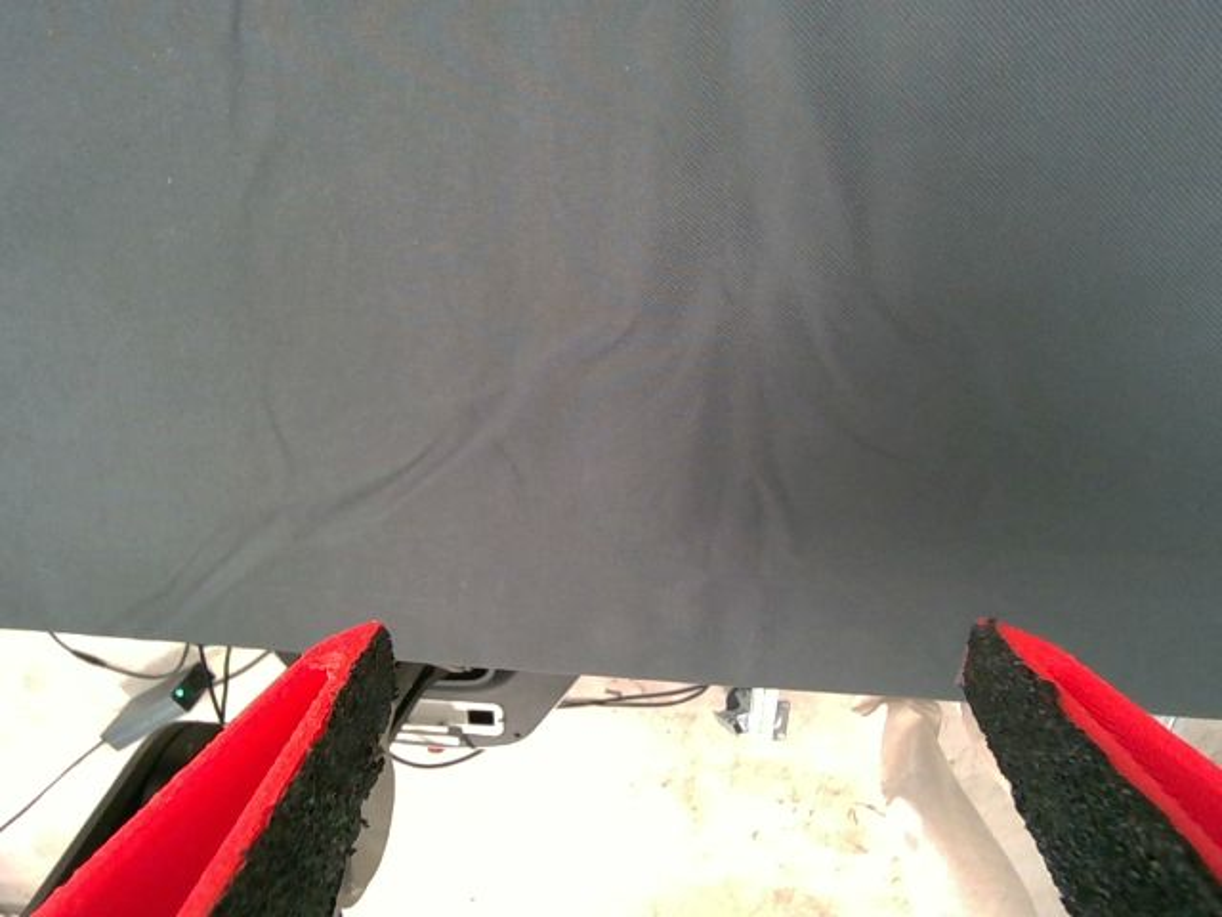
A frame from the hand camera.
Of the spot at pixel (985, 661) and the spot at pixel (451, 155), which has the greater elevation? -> the spot at pixel (985, 661)
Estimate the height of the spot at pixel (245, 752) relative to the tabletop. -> around 6.7 inches
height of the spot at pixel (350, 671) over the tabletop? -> around 6.2 inches
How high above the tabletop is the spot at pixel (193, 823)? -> around 7.0 inches
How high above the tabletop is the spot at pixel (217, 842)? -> around 7.0 inches
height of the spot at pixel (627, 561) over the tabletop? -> around 0.0 inches
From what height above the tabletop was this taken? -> around 8.6 inches
